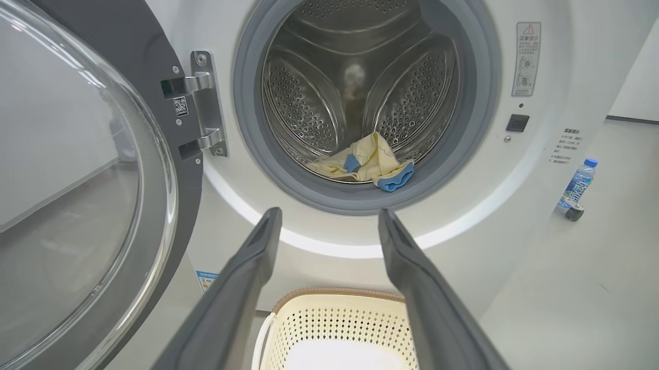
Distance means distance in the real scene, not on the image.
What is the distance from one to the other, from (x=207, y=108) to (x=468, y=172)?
1.188 feet

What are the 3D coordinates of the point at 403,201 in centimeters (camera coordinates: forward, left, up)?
(37.5, -11.0, -3.3)

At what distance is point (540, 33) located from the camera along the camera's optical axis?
252mm

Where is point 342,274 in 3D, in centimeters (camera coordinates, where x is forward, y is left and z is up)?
(44.9, -2.3, -17.1)

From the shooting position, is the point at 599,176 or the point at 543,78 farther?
the point at 599,176

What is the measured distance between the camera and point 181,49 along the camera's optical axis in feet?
0.939

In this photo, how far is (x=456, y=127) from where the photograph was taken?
32.9cm

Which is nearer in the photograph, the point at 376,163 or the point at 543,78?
the point at 543,78

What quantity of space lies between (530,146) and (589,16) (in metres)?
0.144

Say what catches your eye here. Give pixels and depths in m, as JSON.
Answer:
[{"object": "clothes", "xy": [363, 164], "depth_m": 0.477}]

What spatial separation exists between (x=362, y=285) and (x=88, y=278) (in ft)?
1.267

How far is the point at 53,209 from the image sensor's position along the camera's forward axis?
7.10 inches

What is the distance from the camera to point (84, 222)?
204mm

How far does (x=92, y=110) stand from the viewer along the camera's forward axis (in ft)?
0.602

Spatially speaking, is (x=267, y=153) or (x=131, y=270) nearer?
(x=131, y=270)

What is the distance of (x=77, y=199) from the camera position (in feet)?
0.637

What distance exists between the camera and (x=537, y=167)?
310 millimetres

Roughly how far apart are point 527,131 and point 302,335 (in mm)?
509
